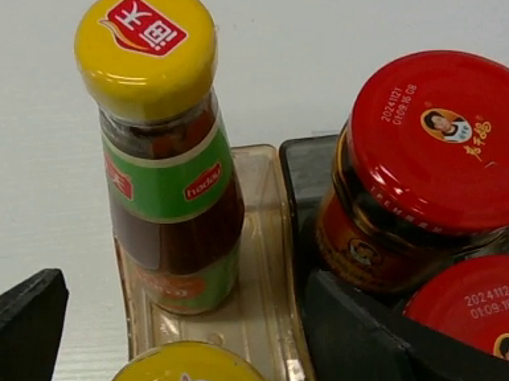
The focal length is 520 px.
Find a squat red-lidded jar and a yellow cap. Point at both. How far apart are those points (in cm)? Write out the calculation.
Squat red-lidded jar: pixel (450, 154), depth ~ 15.8 cm
Yellow cap: pixel (148, 37), depth ~ 11.5 cm
Gap across the image ~ 9.2 cm
Depth gap = 15.8 - 11.5 = 4.3 cm
Total distance = sqrt(gap across the image**2 + depth gap**2) = sqrt(9.2**2 + 4.3**2) = 10.2 cm
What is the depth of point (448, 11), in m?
0.350
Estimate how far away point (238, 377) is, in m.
0.086
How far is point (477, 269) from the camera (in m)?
0.144
